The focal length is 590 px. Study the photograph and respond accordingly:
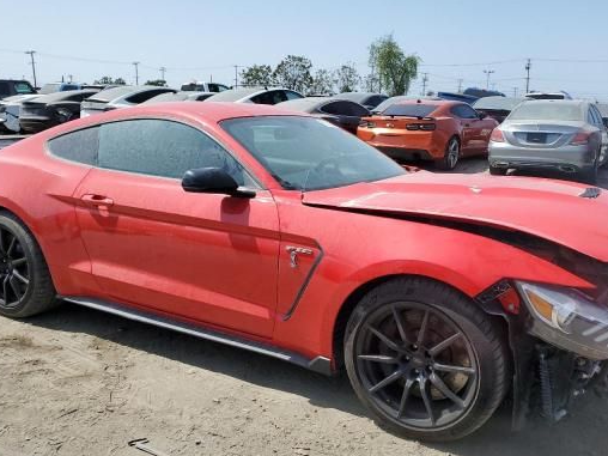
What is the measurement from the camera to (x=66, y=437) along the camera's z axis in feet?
9.08

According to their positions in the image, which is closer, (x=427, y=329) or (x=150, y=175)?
(x=427, y=329)

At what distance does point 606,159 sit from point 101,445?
11.6m

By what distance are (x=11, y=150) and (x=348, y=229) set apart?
9.06 feet

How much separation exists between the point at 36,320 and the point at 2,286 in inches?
12.7

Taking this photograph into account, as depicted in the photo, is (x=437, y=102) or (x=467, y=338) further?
(x=437, y=102)

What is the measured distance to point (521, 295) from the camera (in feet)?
7.86

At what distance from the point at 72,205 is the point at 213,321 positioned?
1.22m

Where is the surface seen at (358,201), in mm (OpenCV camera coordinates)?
(266, -128, 2864)

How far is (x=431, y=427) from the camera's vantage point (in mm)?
2642

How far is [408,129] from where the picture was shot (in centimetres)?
1049

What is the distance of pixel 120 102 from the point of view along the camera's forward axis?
48.9ft

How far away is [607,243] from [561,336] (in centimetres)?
44

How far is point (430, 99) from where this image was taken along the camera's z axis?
39.4ft

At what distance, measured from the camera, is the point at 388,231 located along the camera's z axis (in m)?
2.68

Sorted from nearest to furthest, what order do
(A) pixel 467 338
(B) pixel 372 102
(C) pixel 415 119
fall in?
1. (A) pixel 467 338
2. (C) pixel 415 119
3. (B) pixel 372 102

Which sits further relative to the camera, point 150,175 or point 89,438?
point 150,175

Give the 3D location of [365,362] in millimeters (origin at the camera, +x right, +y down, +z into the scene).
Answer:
(296, 643, 2794)

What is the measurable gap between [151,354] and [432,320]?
1.86 m

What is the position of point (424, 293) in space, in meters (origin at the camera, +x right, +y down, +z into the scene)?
(0.53, 0.29, 2.55)

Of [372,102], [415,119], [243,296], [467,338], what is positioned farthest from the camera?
[372,102]

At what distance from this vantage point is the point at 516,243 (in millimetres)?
2494

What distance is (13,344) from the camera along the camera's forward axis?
12.3 feet
